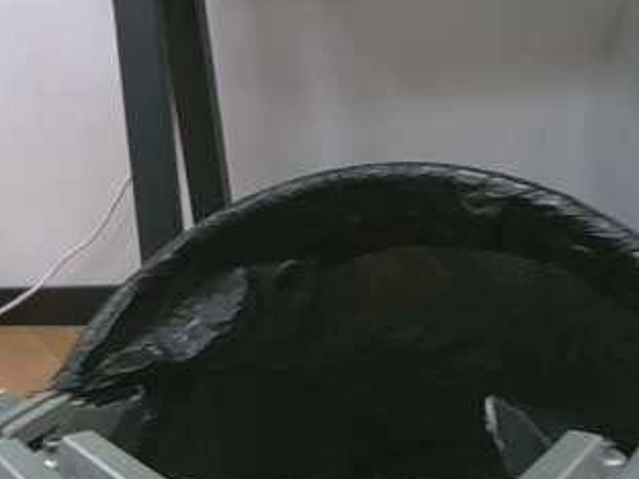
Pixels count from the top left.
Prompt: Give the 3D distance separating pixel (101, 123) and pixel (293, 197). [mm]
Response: Estimated: 782 millimeters.

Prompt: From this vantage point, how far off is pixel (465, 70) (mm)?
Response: That's 927 millimeters.

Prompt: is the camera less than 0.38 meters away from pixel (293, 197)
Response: Yes.

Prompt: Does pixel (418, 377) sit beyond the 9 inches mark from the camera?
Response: Yes.

